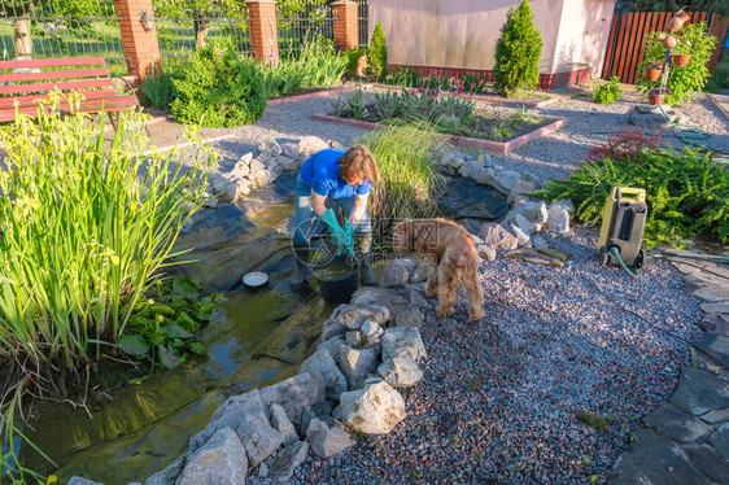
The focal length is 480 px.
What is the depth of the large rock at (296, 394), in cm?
229.7
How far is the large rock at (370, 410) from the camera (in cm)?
211.9
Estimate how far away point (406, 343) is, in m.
2.549
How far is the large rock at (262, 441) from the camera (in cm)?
200.0
